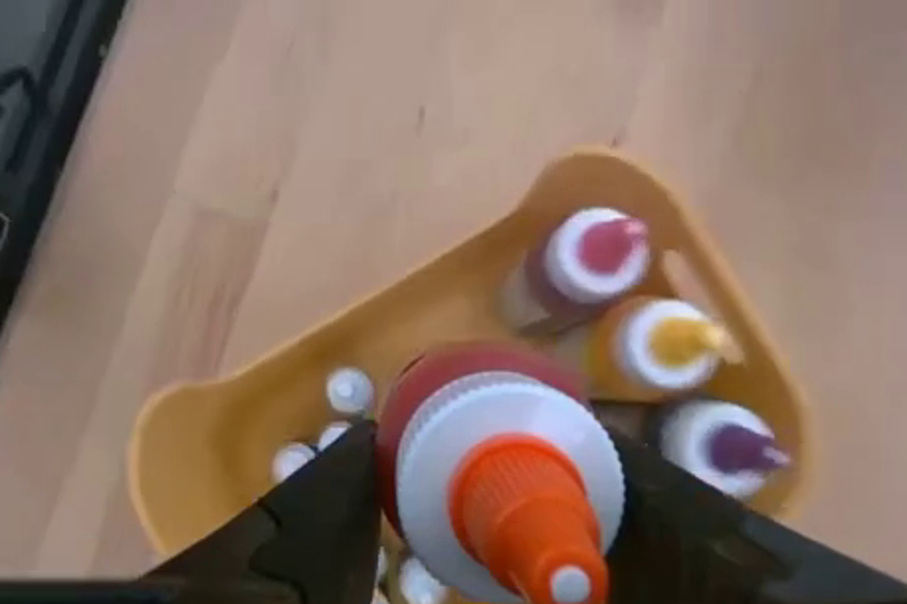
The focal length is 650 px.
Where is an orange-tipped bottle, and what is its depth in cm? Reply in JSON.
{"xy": [500, 494], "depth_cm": 6.9}
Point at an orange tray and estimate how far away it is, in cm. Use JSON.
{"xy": [199, 460], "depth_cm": 24.3}
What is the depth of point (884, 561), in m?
0.284
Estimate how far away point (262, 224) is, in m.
0.282
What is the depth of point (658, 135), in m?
0.294
